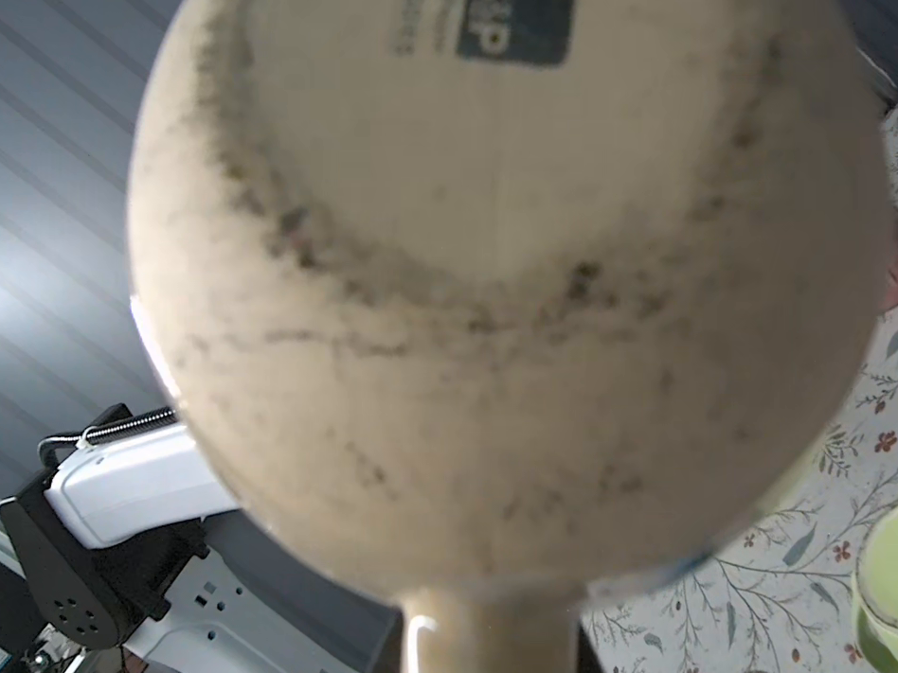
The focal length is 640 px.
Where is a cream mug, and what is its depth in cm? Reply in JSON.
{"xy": [512, 216], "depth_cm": 5.3}
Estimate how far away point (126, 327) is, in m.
0.759
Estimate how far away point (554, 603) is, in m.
0.062
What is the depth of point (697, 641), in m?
0.481
